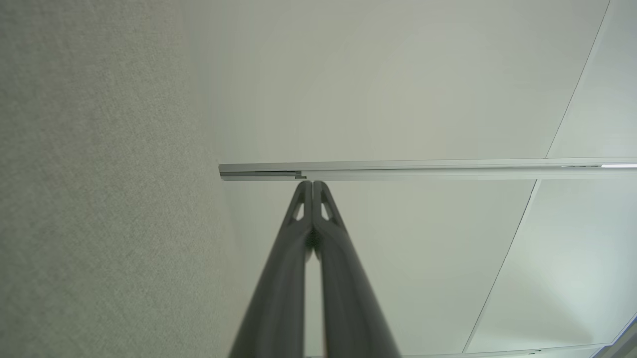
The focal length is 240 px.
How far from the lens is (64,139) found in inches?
5.84

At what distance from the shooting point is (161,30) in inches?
10.26

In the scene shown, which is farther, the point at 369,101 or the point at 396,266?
the point at 396,266

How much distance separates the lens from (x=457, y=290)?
2.927 ft

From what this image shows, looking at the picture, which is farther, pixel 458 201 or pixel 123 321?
pixel 458 201

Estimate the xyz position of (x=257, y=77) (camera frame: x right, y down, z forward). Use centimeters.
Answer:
(-15.9, -24.4, 63.3)

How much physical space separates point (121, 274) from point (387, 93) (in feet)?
2.127

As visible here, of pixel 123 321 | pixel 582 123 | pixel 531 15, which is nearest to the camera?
pixel 123 321

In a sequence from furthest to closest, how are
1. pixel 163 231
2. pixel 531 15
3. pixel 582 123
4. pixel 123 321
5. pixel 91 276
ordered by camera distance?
pixel 582 123, pixel 531 15, pixel 163 231, pixel 123 321, pixel 91 276

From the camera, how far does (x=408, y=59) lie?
0.611 metres

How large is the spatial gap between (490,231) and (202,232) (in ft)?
2.825

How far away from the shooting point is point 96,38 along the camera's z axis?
0.174 m

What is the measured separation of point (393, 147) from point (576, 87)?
1.604 feet

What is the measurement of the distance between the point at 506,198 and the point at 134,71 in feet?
3.030

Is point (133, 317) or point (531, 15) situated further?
point (531, 15)

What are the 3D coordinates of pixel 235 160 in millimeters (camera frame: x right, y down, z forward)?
(-249, -30, 731)

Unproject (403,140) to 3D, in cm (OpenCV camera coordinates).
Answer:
(24.8, -8.8, 70.9)

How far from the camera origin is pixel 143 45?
8.97 inches

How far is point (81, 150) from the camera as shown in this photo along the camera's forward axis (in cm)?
16.0

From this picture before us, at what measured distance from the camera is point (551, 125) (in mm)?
649

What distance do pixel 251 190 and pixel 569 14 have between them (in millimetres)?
940

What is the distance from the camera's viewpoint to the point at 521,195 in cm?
72.7

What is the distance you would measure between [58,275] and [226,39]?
60.0 centimetres
